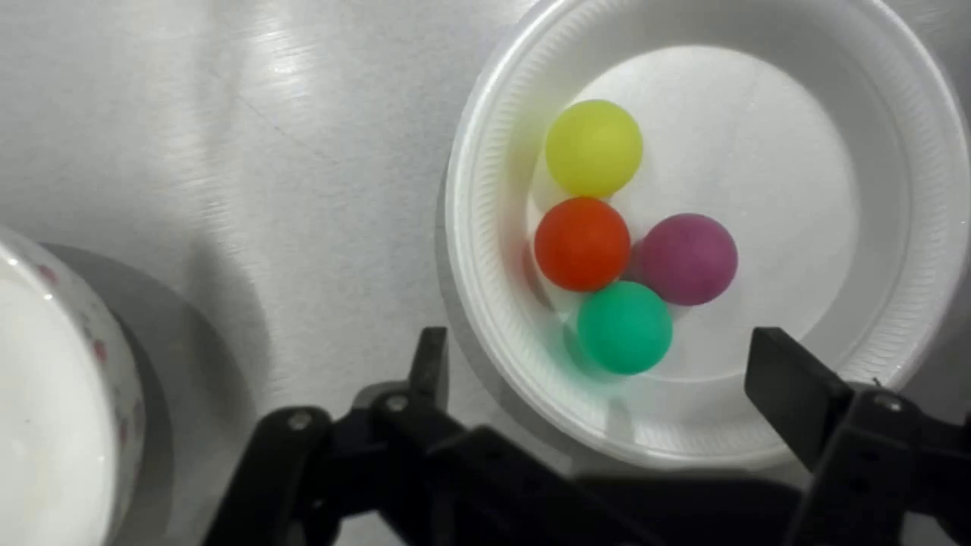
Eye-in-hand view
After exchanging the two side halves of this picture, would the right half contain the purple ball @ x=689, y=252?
no
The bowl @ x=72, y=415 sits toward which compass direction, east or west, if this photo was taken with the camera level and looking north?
west
